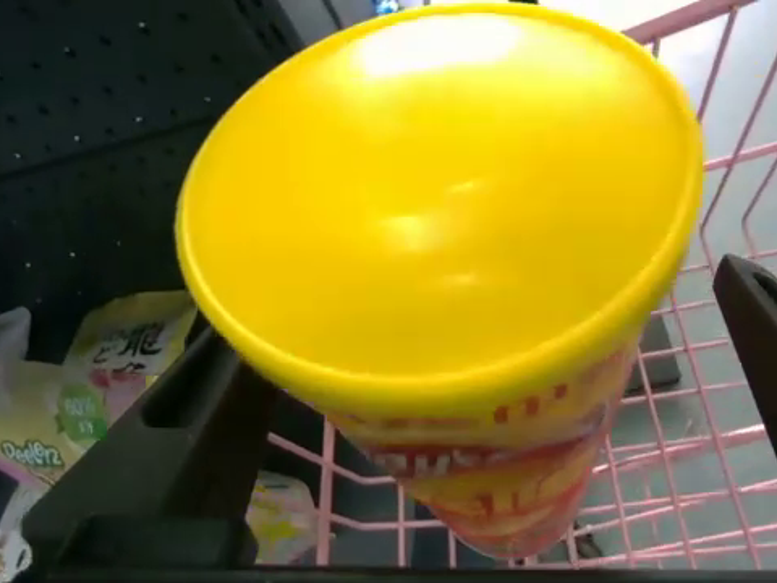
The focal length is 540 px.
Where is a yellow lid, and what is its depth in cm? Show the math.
Pixel: (439, 204)
Opposite edges: (179, 221), (698, 193)
Size in pixels = sqrt((698 - 179)**2 + (221 - 193)**2) = 520 px
Physical size ~ 6.4 cm
Distance from the camera = focal length * physical size / size in pixels = 540 * 6.4 / 520 = 6.6 cm
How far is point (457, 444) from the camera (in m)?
0.07
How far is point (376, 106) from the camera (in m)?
0.07
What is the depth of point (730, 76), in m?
1.21
